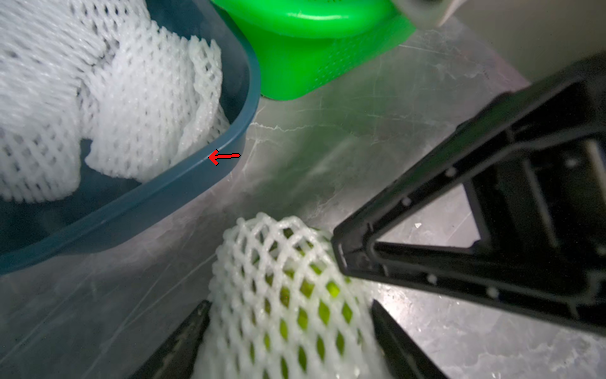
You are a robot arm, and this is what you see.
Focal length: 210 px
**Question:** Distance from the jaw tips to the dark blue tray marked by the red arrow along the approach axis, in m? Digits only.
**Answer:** 0.033

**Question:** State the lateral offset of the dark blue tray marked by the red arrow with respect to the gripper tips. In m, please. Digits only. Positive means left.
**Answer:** 0.039

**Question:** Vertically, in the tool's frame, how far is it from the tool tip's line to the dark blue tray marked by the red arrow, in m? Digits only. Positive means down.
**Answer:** -0.057

